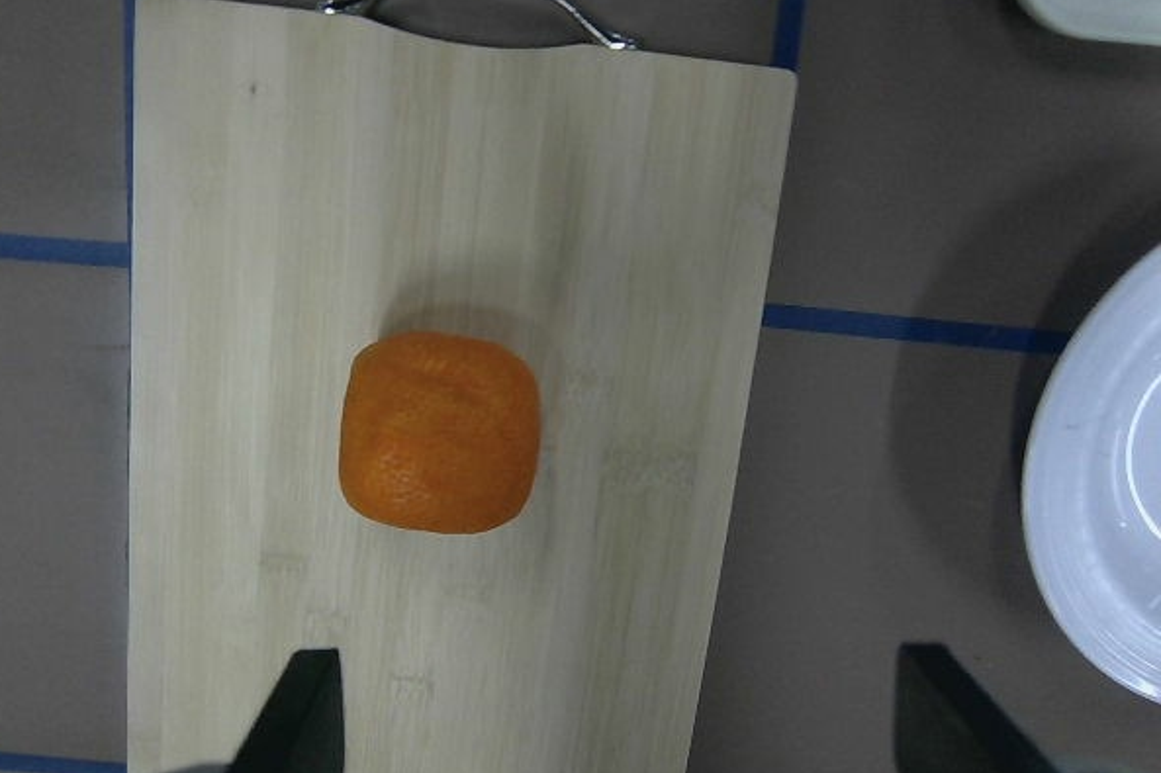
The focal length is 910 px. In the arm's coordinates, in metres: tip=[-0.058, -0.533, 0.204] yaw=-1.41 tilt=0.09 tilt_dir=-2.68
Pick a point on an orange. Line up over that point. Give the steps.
Orange: pixel (441, 408)
Spot straight below the gripper: (559, 389)
Offset right in the image ≈ -0.042 m
Offset up in the image ≈ 0.011 m (measured parallel to the ground, though from here the point appears below the landing spot)
Image right, in the arm's axes = (cos(yaw), sin(yaw)) = (cos(-1.41), sin(-1.41)) = (0.160, -0.987)
Image up, in the arm's axes = (-sin(yaw), cos(yaw)) = (0.987, 0.160)
Move = offset right * image right + offset up * image up = -0.042 * (0.160, -0.987) + 0.011 * (0.987, 0.160) = (0.004, 0.043) m
New position = tip + move = (-0.058, -0.533) + (0.004, 0.043) = (-0.054, -0.490) m
Distance to move = sqrt(0.004^2 + 0.043^2) = 0.043 m
Lined up before moving (within 0.02 m)? 0.043 >= 0.02, so no
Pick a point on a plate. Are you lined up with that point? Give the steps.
Plate: pixel (1093, 453)
Spot straight below the gripper: (559, 389)
Offset right in the image ≈ 0.209 m
Offset up in the image ≈ -0.028 m
Image right, in the arm's axes = (cos(yaw), sin(yaw)) = (cos(-1.41), sin(-1.41)) = (0.160, -0.987)
Image up, in the arm's axes = (-sin(yaw), cos(yaw)) = (0.987, 0.160)
Move = offset right * image right + offset up * image up = 0.209 * (0.160, -0.987) + (-0.028) * (0.987, 0.160) = (0.006, -0.211) m
New position = tip + move = (-0.058, -0.533) + (0.006, -0.211) = (-0.052, -0.744) m
Distance to move = sqrt(0.006^2 + (-0.211)^2) = 0.211 m
Lined up (within 0.02 m)? 0.211 >= 0.02, so no
